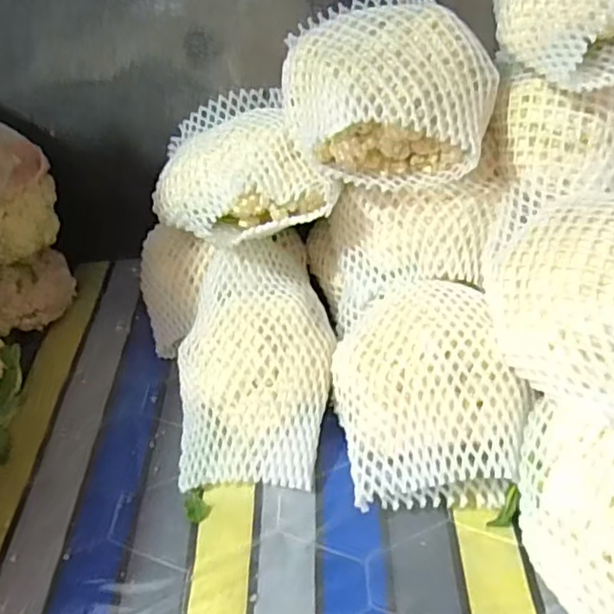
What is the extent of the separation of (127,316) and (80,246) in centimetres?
12.8

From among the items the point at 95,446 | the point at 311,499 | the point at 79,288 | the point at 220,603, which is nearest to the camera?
the point at 220,603

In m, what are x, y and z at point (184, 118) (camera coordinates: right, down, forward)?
(-0.145, -0.222, 0.744)

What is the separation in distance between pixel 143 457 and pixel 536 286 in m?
0.398

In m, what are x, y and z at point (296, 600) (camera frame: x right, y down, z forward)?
(-0.009, 0.235, 0.505)

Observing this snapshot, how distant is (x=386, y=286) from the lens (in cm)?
63.0

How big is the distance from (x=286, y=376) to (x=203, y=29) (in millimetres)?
397

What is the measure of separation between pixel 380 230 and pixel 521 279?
16.7 cm

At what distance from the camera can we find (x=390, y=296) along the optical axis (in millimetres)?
619

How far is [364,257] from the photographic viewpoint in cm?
64.5

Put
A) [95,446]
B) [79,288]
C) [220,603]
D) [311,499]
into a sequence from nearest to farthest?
[220,603]
[311,499]
[95,446]
[79,288]

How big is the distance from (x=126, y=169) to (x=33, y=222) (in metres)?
0.138

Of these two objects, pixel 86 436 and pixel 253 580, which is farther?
pixel 86 436

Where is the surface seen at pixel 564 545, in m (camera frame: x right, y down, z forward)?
(0.181, 0.168, 0.443)

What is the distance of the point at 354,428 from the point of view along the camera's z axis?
0.556 m

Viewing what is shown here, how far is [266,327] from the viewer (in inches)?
23.62

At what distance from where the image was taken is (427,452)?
0.519 meters

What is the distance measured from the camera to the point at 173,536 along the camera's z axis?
0.556 meters

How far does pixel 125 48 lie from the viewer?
0.697 metres

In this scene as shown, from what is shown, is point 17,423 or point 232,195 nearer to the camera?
point 232,195

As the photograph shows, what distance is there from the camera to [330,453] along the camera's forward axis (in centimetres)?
59.6

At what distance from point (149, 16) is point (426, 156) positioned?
34.1 cm

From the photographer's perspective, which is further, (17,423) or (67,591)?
(17,423)
